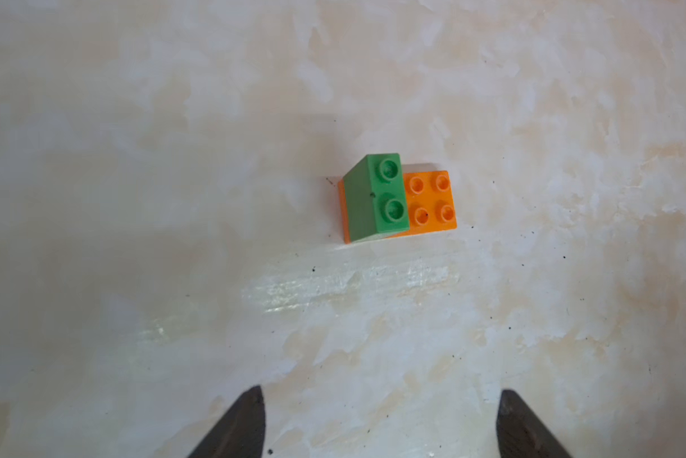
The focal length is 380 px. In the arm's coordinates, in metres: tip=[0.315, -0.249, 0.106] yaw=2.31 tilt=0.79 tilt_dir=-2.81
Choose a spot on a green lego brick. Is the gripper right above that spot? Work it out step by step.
Green lego brick: pixel (378, 218)
Spot straight below the gripper: (307, 351)
Offset right in the image: about 0.017 m
Offset up in the image: about 0.053 m
Image right, in the arm's axes = (cos(yaw), sin(yaw)) = (cos(2.31), sin(2.31)) = (-0.674, 0.739)
Image up, in the arm's axes = (-sin(yaw), cos(yaw)) = (-0.739, -0.674)
Move = offset right * image right + offset up * image up = 0.017 * (-0.674, 0.739) + 0.053 * (-0.739, -0.674) = (-0.051, -0.023) m
Goal = tip + move = (0.315, -0.249) + (-0.051, -0.023) = (0.264, -0.272) m
Length of the move = sqrt((-0.051)^2 + (-0.023)^2) = 0.056 m
Lined up (within 0.02 m)? 0.056 >= 0.02, so no
